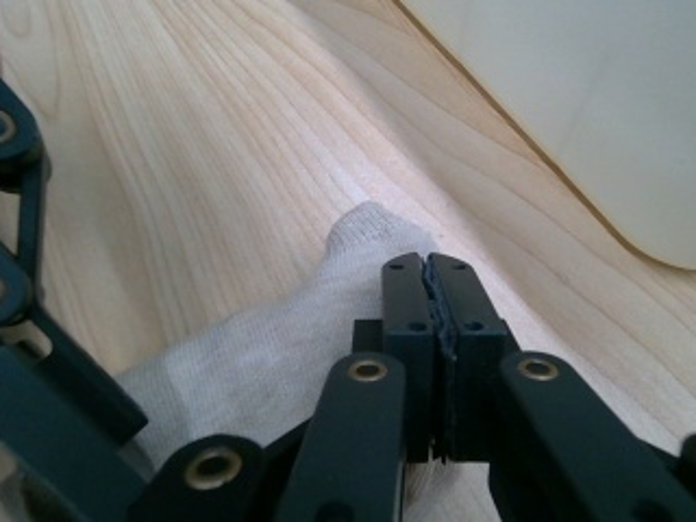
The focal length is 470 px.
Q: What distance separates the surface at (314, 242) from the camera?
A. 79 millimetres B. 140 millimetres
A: B. 140 millimetres
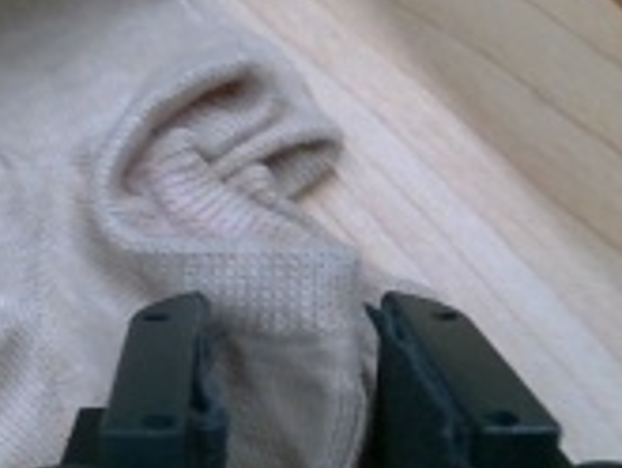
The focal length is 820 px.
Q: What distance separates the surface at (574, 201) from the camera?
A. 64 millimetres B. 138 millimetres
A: B. 138 millimetres
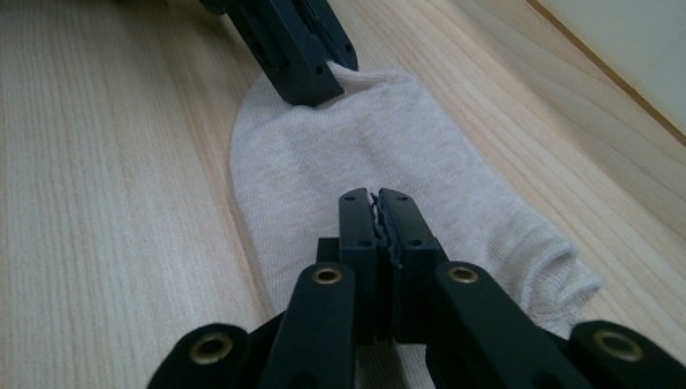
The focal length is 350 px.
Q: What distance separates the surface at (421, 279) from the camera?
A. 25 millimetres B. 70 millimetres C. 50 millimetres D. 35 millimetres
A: B. 70 millimetres
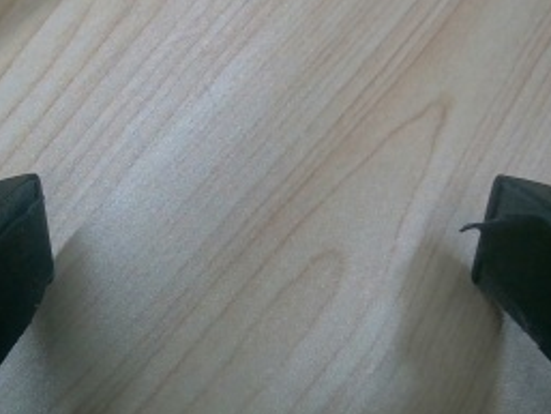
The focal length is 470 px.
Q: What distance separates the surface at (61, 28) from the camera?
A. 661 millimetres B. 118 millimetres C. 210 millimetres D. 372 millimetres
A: B. 118 millimetres
